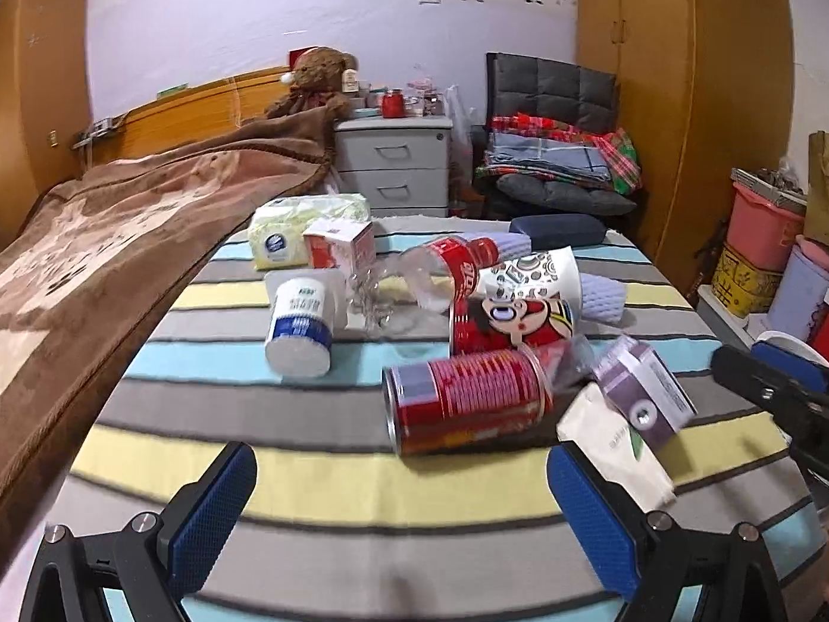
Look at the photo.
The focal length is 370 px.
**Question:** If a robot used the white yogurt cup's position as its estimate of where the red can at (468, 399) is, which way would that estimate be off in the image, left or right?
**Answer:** left

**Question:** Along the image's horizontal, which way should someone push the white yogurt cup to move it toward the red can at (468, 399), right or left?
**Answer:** right

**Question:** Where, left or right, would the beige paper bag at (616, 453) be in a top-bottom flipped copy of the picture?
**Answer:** right

